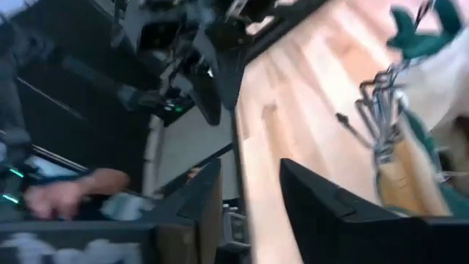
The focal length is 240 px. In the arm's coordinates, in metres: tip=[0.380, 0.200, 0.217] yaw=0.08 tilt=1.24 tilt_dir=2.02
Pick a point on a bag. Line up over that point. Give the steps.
Bag: at (434, 89)
Where the gripper would land: (414, 258)
Gap right in the image ~ 0.084 m
Gap up in the image ~ 0.086 m
Image right, in the arm's axes = (cos(yaw), sin(yaw)) = (cos(0.08), sin(0.08)) = (0.997, 0.080)
Image up, in the arm's axes = (-sin(yaw), cos(yaw)) = (-0.080, 0.997)
Move = gap right * image right + gap up * image up = 0.084 * (0.997, 0.080) + 0.086 * (-0.080, 0.997) = (0.077, 0.092) m
Target = tip + move = (0.380, 0.200) + (0.077, 0.092) = (0.457, 0.292) m
Distance to move = sqrt(0.077**2 + 0.092**2) = 0.120 m
Lined up before moving (within 0.02 m)? 0.120 >= 0.02, so no
